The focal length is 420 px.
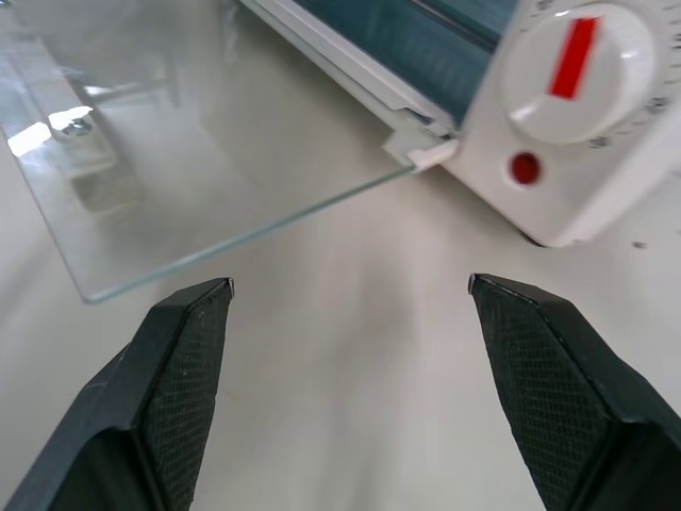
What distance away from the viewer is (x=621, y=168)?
144mm

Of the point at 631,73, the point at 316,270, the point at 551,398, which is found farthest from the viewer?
the point at 316,270

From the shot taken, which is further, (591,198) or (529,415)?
(591,198)

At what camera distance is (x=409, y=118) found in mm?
195

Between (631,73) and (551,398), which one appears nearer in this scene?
(551,398)

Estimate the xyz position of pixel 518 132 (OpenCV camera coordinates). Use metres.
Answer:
(0.072, -0.048, 0.164)

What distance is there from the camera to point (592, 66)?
0.130 m

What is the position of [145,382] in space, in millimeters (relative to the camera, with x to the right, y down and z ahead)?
(-28, 19, 61)

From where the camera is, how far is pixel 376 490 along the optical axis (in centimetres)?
12.7

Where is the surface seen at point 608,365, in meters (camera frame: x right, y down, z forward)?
(0.041, 0.017, 0.063)

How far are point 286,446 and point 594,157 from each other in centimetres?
14.5

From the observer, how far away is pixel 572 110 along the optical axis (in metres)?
0.137

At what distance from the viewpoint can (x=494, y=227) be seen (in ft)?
0.672

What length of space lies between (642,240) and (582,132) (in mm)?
106

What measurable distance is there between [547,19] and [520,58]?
0.59 inches

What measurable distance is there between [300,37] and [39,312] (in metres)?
0.177

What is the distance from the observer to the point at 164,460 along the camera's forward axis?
61 mm

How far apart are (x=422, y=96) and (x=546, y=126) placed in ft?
0.221

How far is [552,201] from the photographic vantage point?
166 mm

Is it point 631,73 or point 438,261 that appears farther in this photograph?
point 438,261

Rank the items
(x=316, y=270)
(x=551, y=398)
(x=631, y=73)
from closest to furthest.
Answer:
(x=551, y=398), (x=631, y=73), (x=316, y=270)

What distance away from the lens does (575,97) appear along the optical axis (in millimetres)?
135

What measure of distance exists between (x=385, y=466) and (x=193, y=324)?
8.9 cm
